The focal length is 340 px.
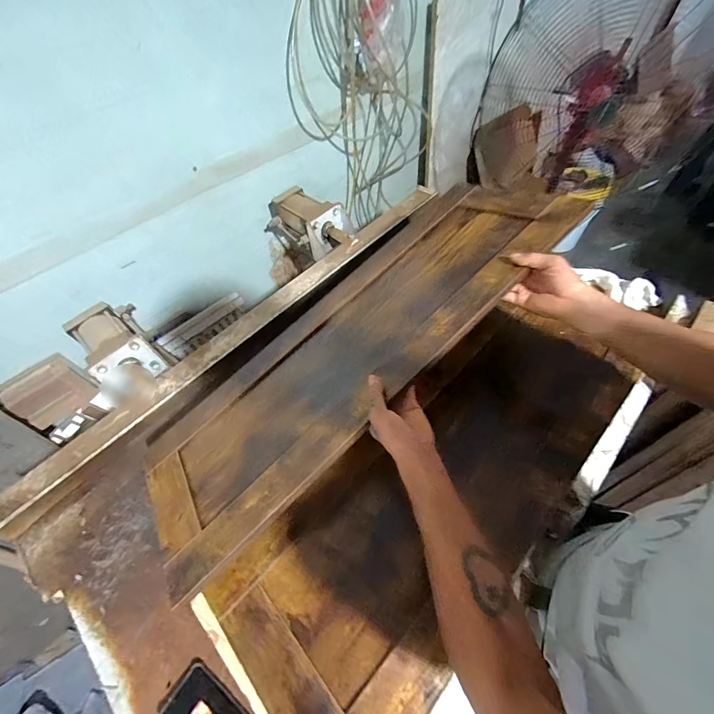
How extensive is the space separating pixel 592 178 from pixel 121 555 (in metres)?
2.785

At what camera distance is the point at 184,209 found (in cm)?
105.4

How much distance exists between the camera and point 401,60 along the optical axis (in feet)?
3.617

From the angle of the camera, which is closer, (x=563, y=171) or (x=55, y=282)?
(x=55, y=282)

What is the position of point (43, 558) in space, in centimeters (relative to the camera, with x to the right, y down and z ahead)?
(-58.2, 37.5, 62.4)

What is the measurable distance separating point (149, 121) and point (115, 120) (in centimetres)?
8.0

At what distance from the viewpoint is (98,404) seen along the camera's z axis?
1018mm

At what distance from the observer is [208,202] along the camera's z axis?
108.8 cm

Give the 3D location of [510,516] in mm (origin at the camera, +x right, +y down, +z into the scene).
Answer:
(221, 229, 484)

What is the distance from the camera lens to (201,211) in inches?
42.89

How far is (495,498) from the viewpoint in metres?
0.503

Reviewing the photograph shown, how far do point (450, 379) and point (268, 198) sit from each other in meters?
0.967

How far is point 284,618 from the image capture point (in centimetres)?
44.3

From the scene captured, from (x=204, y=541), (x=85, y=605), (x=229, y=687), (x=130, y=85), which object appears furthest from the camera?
(x=130, y=85)

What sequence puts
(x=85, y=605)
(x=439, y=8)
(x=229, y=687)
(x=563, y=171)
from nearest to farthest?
(x=229, y=687)
(x=85, y=605)
(x=439, y=8)
(x=563, y=171)

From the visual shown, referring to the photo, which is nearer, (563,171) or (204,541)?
(204,541)

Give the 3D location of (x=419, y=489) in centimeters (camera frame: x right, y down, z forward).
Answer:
(7.5, 15.8, 40.1)

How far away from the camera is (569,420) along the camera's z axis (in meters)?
0.566

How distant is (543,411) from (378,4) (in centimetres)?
119.7

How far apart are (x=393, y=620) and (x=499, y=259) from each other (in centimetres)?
54.5

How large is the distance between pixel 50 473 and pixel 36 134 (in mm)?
754

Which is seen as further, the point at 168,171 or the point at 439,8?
the point at 439,8

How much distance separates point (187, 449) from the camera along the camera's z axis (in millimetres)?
586
